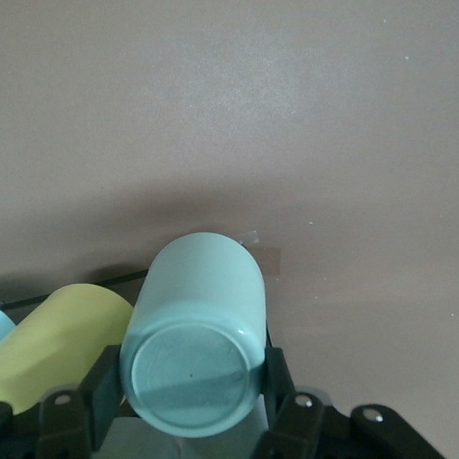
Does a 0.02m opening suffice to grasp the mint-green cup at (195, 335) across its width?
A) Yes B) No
B
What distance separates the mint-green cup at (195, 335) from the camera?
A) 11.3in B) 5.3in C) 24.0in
B
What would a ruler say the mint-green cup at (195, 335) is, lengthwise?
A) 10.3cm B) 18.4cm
A
